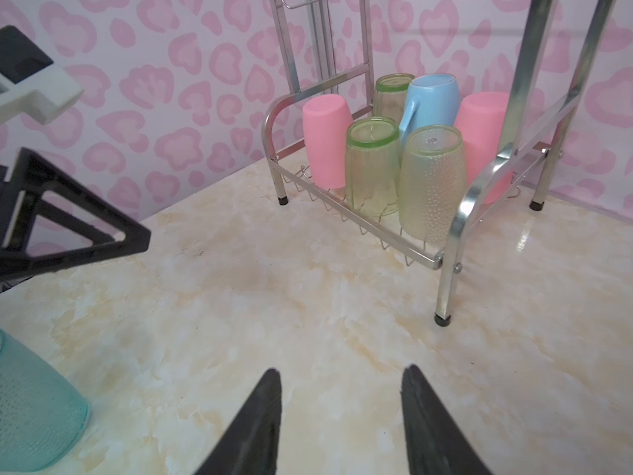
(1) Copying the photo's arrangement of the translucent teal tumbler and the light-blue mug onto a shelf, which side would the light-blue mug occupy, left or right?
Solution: right
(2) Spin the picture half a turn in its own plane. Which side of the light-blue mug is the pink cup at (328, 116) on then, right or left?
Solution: right
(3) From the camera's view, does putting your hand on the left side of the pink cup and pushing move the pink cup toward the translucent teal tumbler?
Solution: no
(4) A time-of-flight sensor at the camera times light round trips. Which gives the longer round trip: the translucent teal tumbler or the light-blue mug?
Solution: the light-blue mug
